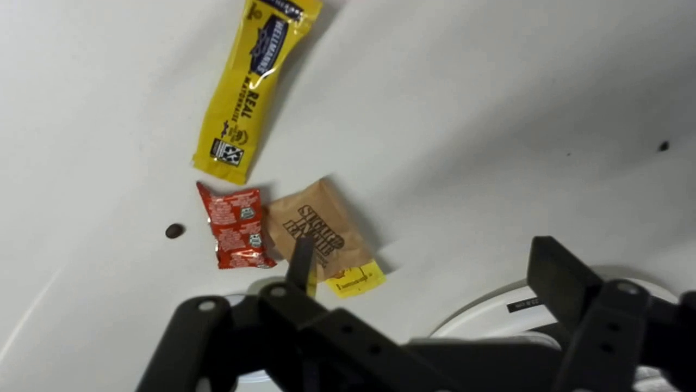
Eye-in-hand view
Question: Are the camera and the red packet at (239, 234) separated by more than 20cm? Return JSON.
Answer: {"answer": true}

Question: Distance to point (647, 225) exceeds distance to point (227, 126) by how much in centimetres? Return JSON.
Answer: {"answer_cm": 6.8}

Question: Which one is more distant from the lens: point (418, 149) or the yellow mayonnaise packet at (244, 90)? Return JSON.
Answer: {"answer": "point (418, 149)"}

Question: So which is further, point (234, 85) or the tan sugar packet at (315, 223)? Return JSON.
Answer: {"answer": "tan sugar packet at (315, 223)"}

